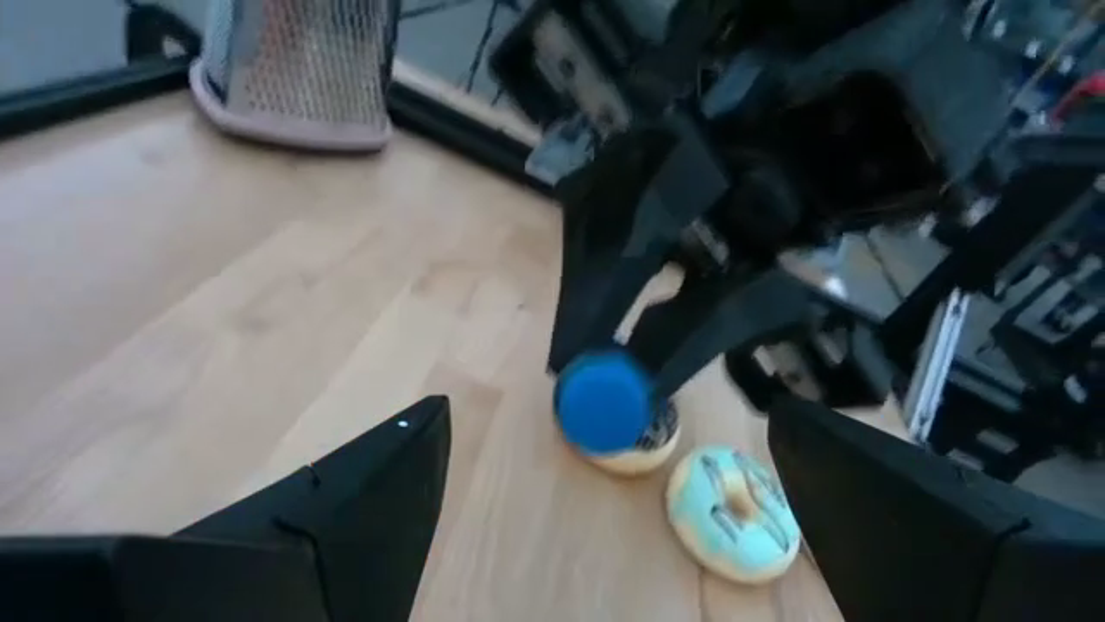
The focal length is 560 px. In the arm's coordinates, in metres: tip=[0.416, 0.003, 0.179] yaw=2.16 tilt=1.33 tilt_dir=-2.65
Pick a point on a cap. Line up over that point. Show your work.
Cap: at (603, 401)
Spot straight below the gripper: (608, 414)
Offset right in the picture ~ -0.003 m
Offset up in the picture ~ -0.001 m
Picture right, in the arm's axes = (cos(yaw), sin(yaw)) = (cos(2.16), sin(2.16)) = (-0.556, 0.831)
Picture up, in the arm's axes = (-sin(yaw), cos(yaw)) = (-0.831, -0.556)
Move = offset right * picture right + offset up * picture up = -0.003 * (-0.556, 0.831) + (-0.001) * (-0.831, -0.556) = (0.002, -0.002) m
Target = tip + move = (0.416, 0.003) + (0.002, -0.002) = (0.418, 0.001) m
Distance to move = sqrt(0.002**2 + (-0.002)**2) = 0.003 m
Lined up before the move (within 0.02 m)? 0.003 < 0.02, so yes
